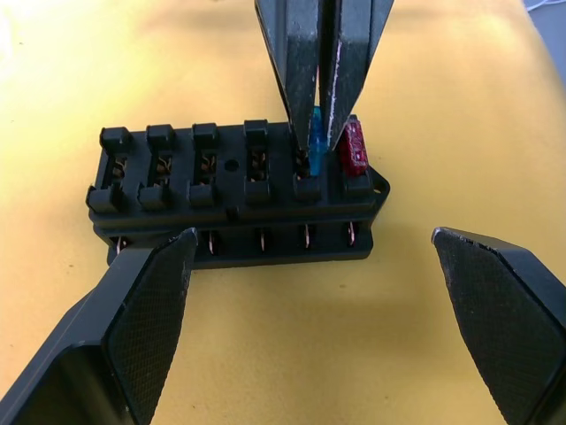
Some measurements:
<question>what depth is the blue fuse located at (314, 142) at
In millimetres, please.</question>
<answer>Somewhere near 98 mm.</answer>
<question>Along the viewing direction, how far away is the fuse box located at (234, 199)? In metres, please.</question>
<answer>I'd estimate 0.11 m.</answer>
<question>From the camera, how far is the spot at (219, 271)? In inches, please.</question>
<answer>About 5 in.</answer>
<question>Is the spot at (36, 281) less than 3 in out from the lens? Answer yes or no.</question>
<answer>No.</answer>
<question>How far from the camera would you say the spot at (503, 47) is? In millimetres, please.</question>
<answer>175 mm or so.</answer>
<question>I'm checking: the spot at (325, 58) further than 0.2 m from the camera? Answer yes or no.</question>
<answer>No.</answer>
